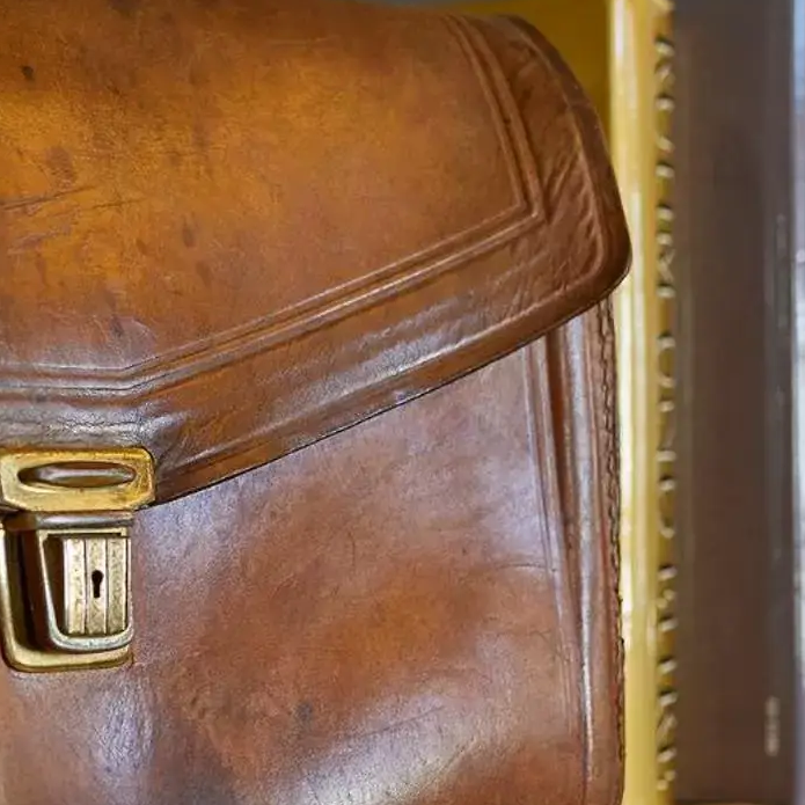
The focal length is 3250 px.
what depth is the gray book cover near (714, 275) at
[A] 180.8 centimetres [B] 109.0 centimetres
B
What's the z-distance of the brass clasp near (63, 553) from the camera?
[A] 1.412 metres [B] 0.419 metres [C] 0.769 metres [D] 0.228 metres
C
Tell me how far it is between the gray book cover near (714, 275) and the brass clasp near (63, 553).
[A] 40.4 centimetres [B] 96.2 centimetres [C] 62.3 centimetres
A
